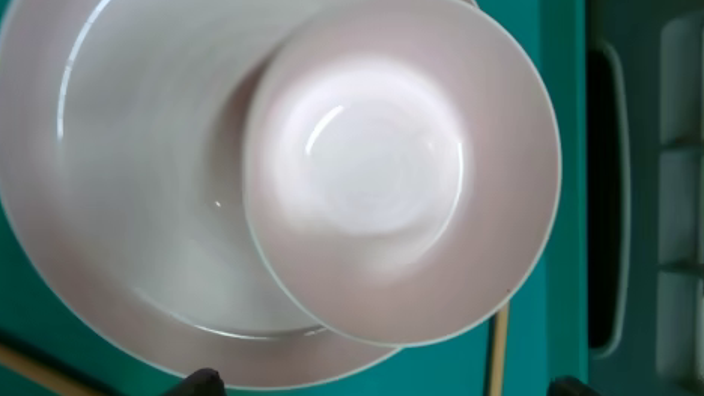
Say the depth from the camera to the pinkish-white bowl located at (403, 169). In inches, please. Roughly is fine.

about 8 in

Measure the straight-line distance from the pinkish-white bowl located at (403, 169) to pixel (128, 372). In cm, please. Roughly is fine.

about 14 cm

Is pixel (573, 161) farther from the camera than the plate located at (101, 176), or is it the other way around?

pixel (573, 161)

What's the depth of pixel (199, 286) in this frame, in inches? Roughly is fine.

about 7 in

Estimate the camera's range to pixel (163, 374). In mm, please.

about 190 mm

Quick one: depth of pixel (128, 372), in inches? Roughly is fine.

about 7 in

